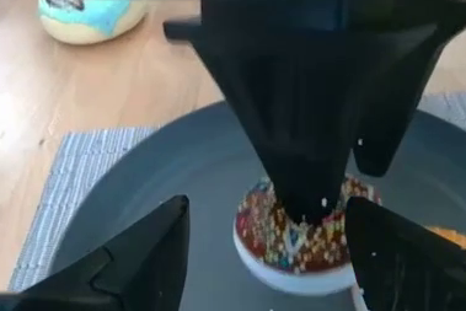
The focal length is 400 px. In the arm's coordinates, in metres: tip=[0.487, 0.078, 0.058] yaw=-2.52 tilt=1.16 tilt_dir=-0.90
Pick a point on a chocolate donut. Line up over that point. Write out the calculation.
Chocolate donut: pixel (295, 239)
Spot straight below the gripper: (268, 228)
Error right in the image ≈ 0.009 m
Error up in the image ≈ 0.004 m
Image right, in the arm's axes = (cos(yaw), sin(yaw)) = (cos(-2.52), sin(-2.52)) = (-0.813, -0.582)
Image up, in the arm's axes = (-sin(yaw), cos(yaw)) = (0.582, -0.813)
Move = error right × image right + error up × image up = 0.009 × (-0.813, -0.582) + 0.004 × (0.582, -0.813) = (-0.005, -0.008) m
New position = tip + move = (0.487, 0.078) + (-0.005, -0.008) = (0.482, 0.070) m
Length of the move = √((-0.005)² + (-0.008)²) = 0.009 m
Lined up before the move (within 0.02 m)? 0.009 < 0.02, so yes
